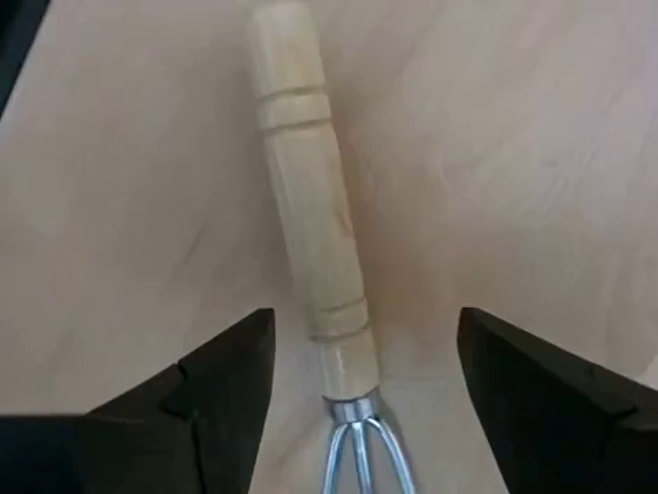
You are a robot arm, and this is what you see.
Checking: how far is the spot at pixel (531,151) from my camera right now?
(a) 0.116m
(b) 0.266m
(c) 0.176m

a

Give an estimate of the distance between the spot at pixel (527,179) and the spot at pixel (531,151).

0.007m

distance camera the spot at pixel (590,246)
(a) 0.118m
(b) 0.031m
(c) 0.060m
(d) 0.229m

a

Depth estimate for the spot at pixel (565,154), please.
(a) 0.242m
(b) 0.508m
(c) 0.055m
(d) 0.115m

d

What is the Euclidean distance between the spot at pixel (299,96) and the spot at pixel (565,154)?
(a) 0.276m
(b) 0.035m
(c) 0.070m
(d) 0.139m

c

what is distance of the spot at pixel (391,220) to the camera
(a) 0.059m
(b) 0.123m

b

